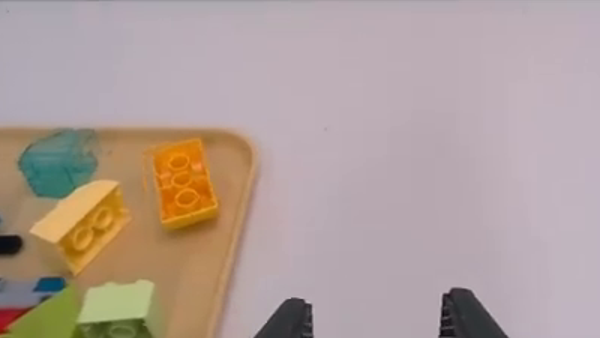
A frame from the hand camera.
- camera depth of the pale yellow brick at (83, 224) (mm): 324
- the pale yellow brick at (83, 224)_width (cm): 3.6
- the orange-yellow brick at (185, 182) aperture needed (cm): 3.2
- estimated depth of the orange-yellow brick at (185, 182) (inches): 13.8
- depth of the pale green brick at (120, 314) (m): 0.271
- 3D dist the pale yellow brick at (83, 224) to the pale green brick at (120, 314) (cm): 7.6
